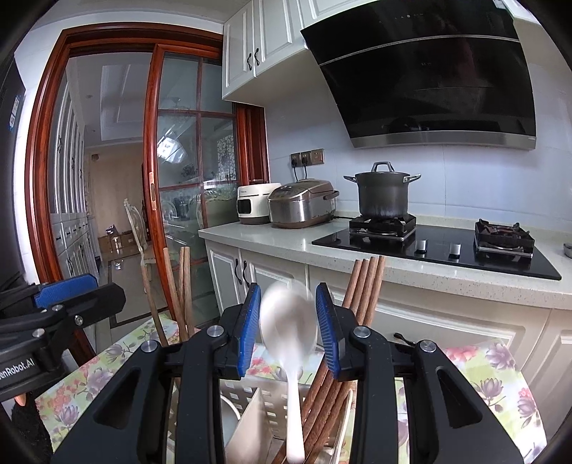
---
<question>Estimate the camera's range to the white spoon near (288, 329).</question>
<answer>119 mm or so.</answer>
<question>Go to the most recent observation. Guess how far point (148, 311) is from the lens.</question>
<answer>Around 1784 mm.</answer>
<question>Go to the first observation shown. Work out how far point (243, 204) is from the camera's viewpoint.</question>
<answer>Depth: 1201 mm.</answer>
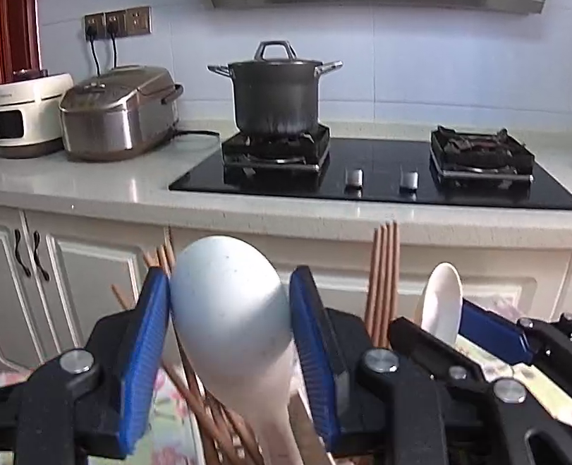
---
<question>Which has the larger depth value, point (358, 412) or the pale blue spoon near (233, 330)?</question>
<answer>The pale blue spoon near (233, 330) lies farther out.</answer>
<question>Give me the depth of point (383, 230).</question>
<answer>It's roughly 307 mm from the lens.</answer>
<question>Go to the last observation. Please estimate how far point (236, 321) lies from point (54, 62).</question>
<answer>It comes to 1551 mm.</answer>
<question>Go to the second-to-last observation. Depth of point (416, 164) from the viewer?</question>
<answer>The camera is 860 mm from point (416, 164).</answer>
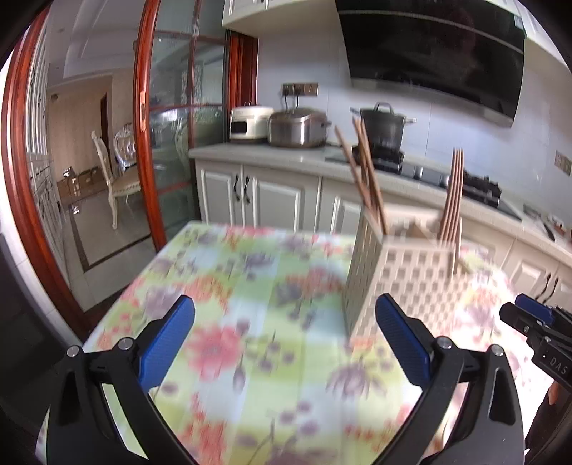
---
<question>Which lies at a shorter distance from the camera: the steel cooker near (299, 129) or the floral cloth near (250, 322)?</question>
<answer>The floral cloth.</answer>
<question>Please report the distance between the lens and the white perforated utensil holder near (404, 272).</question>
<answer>182 mm from the camera.</answer>
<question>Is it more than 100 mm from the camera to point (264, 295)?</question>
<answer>Yep</answer>
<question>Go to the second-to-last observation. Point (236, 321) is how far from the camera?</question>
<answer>109 mm from the camera.</answer>
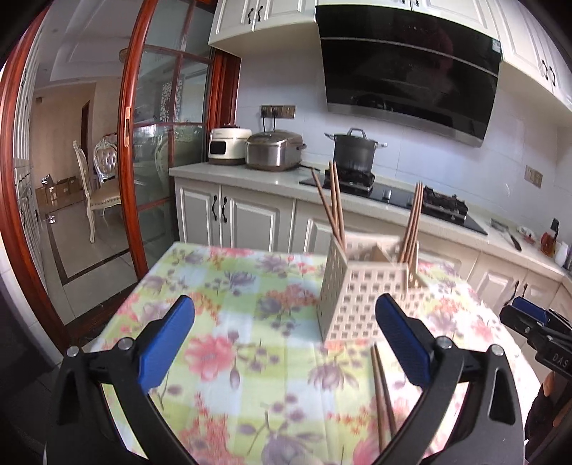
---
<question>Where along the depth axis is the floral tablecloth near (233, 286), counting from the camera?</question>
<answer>Its depth is about 402 mm.</answer>
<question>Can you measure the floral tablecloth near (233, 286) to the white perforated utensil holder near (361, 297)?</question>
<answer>Best guess: 244 mm.</answer>
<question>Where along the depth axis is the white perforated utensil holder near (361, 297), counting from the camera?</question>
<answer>I'd say 253 mm.</answer>
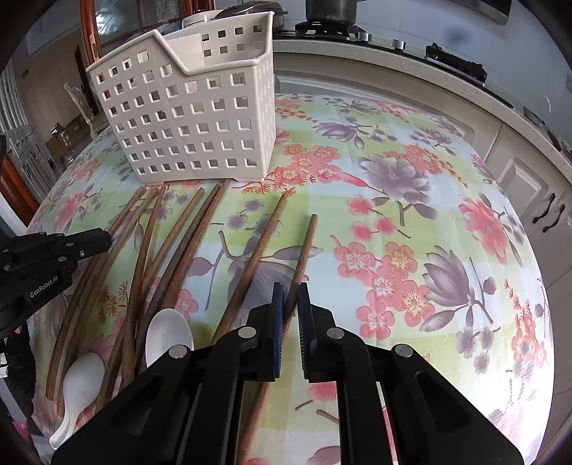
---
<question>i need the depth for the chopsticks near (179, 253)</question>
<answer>It's about 148 mm away.</answer>
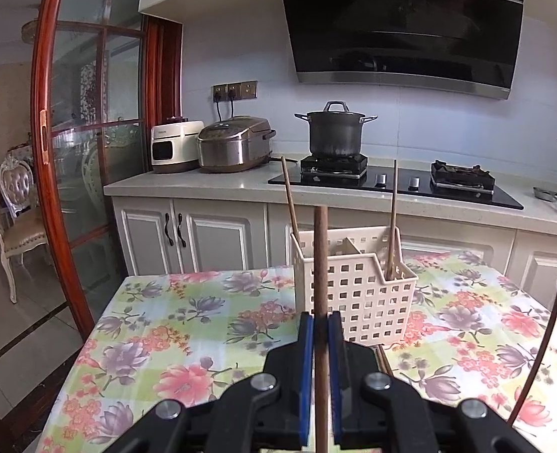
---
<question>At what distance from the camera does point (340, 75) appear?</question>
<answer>That's 1160 mm.</answer>
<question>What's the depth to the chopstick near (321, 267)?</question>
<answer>The camera is 139 mm from the chopstick near (321, 267).</answer>
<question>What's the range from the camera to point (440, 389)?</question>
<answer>Maybe 296 mm.</answer>
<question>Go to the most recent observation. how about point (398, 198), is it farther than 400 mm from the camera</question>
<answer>Yep</answer>
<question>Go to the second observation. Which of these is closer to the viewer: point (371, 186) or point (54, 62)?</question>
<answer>Going with point (371, 186).</answer>
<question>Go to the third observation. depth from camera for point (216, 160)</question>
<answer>Approximately 1017 mm.</answer>
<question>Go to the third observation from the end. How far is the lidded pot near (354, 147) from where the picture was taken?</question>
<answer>About 853 mm.</answer>
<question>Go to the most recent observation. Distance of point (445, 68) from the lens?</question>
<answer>956 mm or so.</answer>
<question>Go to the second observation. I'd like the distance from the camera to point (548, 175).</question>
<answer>The depth is 826 mm.</answer>
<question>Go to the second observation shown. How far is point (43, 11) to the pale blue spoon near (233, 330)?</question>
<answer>I'd say 1603 mm.</answer>
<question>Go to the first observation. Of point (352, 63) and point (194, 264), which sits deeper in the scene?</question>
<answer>Point (194, 264), by depth.</answer>
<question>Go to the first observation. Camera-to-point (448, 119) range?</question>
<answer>597 mm, roughly.</answer>
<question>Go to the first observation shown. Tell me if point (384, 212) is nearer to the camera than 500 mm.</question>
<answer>Nope</answer>
